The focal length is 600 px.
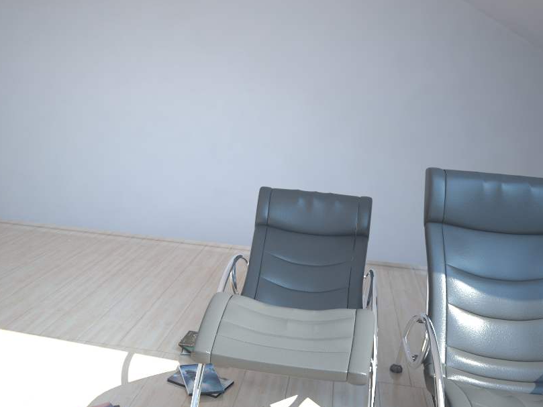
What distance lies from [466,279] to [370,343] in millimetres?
933

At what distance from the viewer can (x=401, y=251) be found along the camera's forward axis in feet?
18.4

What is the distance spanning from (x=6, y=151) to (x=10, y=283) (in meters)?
1.98

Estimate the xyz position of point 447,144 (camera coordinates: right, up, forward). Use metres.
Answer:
(1.58, 0.53, 5.36)

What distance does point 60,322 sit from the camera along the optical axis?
3.86 meters

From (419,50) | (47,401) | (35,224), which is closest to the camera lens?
(47,401)

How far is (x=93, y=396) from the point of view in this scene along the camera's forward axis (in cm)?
303

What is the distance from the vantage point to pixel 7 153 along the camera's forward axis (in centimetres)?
593

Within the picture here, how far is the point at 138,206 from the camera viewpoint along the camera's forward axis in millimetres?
5859

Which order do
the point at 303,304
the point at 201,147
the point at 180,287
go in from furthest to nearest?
the point at 201,147 → the point at 180,287 → the point at 303,304

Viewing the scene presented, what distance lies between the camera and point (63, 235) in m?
5.80

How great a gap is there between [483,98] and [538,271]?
8.78 ft

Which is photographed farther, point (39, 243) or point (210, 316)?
point (39, 243)

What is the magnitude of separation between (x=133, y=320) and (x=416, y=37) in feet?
11.1

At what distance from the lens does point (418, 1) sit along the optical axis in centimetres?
516

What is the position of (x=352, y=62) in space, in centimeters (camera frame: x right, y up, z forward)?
(73, 127, 533)

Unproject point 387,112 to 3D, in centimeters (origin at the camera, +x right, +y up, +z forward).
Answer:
(105, 82, 538)

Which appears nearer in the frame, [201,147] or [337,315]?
[337,315]

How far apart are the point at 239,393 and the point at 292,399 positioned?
0.28 meters

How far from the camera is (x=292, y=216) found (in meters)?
3.79

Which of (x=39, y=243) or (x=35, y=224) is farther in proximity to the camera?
(x=35, y=224)

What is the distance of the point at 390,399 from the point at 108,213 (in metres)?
3.63

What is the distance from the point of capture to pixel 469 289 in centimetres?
293
